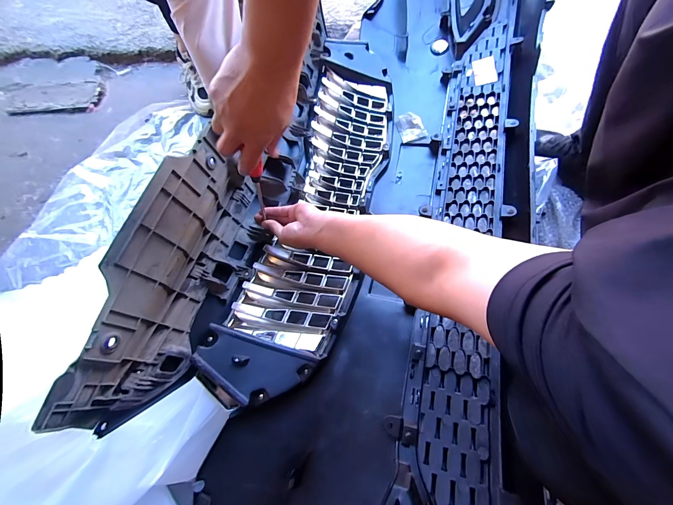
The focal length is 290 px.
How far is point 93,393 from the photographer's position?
0.339 m

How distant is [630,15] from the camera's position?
40.5cm

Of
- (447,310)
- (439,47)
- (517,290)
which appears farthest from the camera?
(439,47)

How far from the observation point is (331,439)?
1.488 ft

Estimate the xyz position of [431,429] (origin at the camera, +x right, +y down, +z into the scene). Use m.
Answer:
(0.131, 0.243, 0.400)

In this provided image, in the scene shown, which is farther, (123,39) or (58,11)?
(58,11)

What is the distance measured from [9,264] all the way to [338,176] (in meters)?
0.758

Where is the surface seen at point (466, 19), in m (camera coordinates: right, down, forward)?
(0.319, -0.571, 0.712)

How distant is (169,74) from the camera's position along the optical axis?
36.63 inches

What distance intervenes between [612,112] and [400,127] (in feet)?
1.757

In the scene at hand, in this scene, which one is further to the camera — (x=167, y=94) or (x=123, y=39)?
(x=123, y=39)

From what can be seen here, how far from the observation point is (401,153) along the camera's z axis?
0.707 m

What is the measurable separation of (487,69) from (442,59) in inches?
5.37

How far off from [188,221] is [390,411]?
0.434 m

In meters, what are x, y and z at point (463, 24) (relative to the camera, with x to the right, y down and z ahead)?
(0.314, -0.562, 0.716)

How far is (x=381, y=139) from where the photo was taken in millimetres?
702

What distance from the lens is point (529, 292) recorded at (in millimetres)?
184

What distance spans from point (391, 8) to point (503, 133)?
1.595 ft

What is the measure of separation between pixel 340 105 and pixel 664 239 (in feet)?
2.338

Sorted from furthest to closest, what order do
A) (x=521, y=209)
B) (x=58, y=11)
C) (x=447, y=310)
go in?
(x=58, y=11) → (x=521, y=209) → (x=447, y=310)

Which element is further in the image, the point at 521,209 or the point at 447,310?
the point at 521,209

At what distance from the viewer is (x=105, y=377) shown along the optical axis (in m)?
0.350

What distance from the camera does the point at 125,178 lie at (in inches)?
29.29
